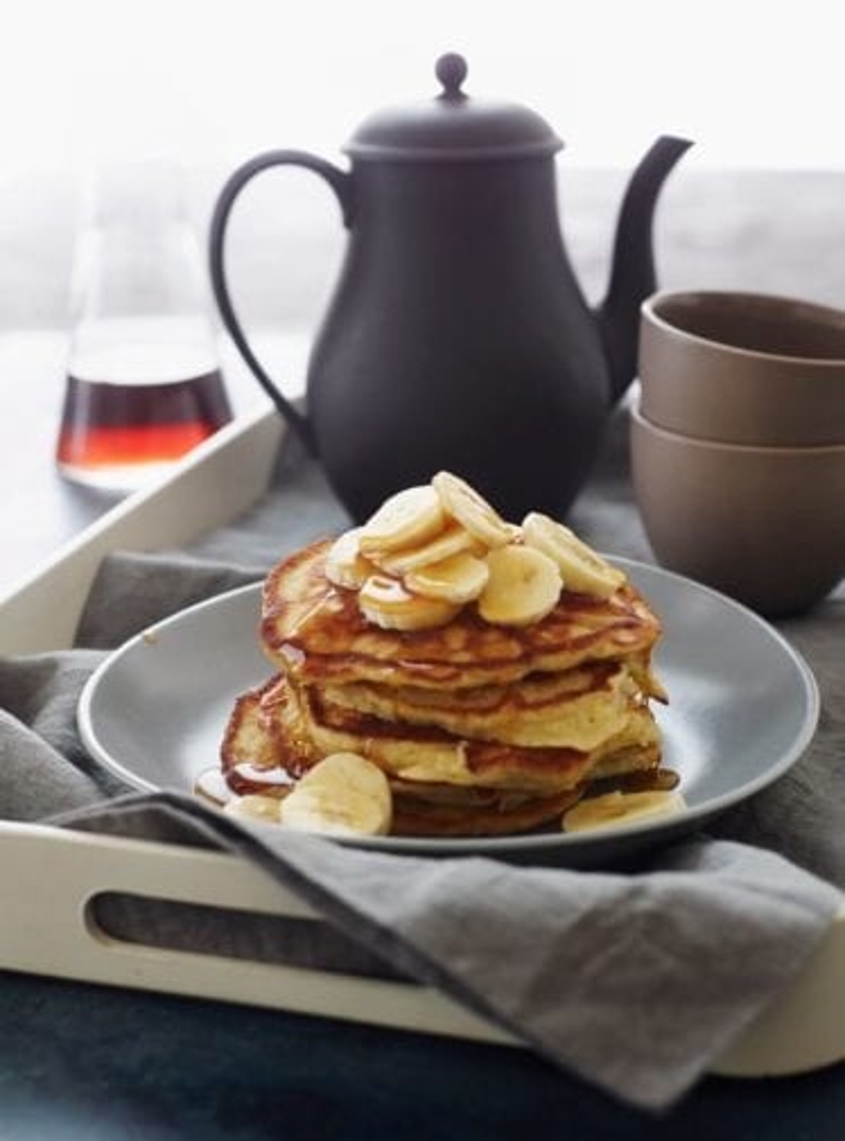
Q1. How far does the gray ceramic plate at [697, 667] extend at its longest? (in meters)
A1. 0.248 meters

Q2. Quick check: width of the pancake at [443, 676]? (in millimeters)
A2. 132 millimeters

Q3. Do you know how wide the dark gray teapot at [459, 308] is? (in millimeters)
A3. 174 millimeters

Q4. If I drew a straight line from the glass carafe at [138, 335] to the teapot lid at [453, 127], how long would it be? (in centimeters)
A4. 23.3 centimeters

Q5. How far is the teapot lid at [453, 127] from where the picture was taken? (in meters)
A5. 1.060 meters

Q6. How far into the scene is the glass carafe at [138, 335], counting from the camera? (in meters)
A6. 1.232 meters

